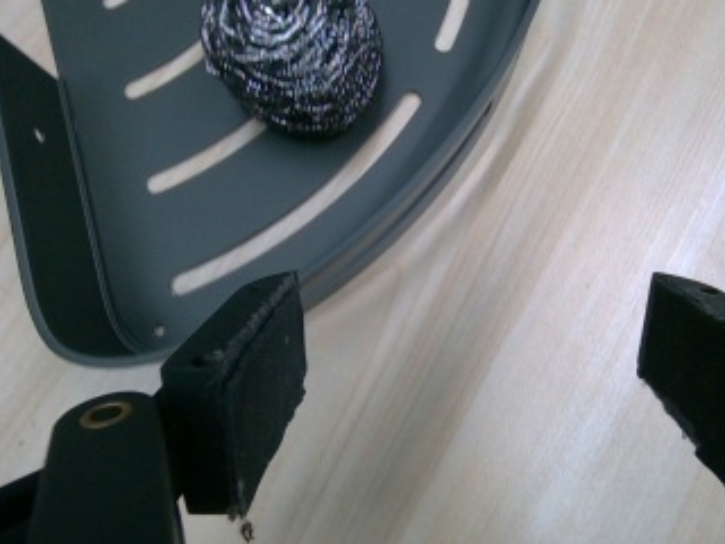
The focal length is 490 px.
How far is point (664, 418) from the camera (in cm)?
17.8
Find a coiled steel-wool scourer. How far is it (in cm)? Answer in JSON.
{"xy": [295, 55], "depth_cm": 15.3}
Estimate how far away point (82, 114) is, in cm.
19.0
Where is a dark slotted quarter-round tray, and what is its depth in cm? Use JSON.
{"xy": [171, 202], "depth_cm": 18.5}
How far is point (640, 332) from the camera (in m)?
0.183
